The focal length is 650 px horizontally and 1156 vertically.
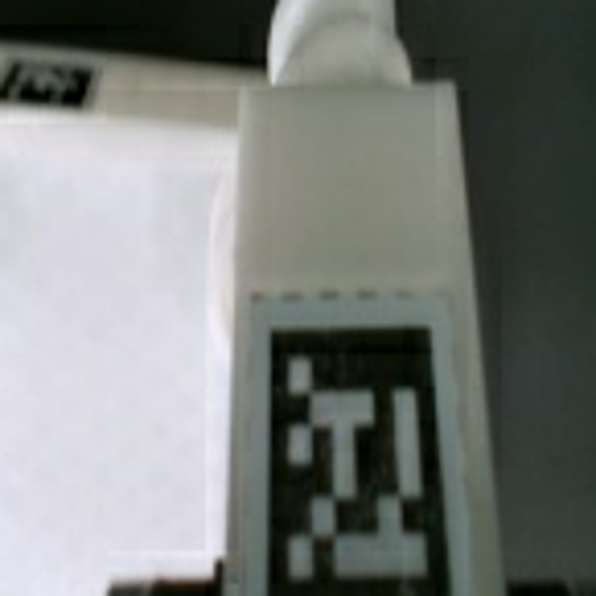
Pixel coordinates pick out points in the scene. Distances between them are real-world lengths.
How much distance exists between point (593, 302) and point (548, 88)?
46mm

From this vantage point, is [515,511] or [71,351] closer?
[71,351]

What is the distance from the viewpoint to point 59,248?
0.186 m

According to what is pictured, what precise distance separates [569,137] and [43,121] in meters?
0.148

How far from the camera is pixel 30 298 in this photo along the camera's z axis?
188 millimetres

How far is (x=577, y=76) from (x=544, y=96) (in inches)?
0.40

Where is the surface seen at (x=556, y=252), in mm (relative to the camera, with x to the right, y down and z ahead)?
(82, -8, 203)

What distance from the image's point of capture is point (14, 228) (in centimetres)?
18.3

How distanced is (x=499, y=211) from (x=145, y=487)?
0.374ft

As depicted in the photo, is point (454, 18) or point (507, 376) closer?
point (454, 18)

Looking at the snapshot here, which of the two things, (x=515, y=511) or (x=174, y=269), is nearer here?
(x=174, y=269)

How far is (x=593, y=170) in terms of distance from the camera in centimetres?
19.8

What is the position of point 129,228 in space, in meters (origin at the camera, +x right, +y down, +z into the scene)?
(-0.048, -0.011, 0.186)

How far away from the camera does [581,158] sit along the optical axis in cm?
19.7

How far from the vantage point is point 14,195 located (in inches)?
7.14

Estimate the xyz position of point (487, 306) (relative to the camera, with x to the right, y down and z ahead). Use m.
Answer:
(0.060, 0.001, 0.206)

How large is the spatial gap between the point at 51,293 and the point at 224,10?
6.8cm

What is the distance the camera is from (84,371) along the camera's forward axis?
0.180 metres

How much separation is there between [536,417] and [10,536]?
164 mm

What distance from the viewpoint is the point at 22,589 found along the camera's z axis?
0.627 feet

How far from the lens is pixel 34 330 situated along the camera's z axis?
189 mm
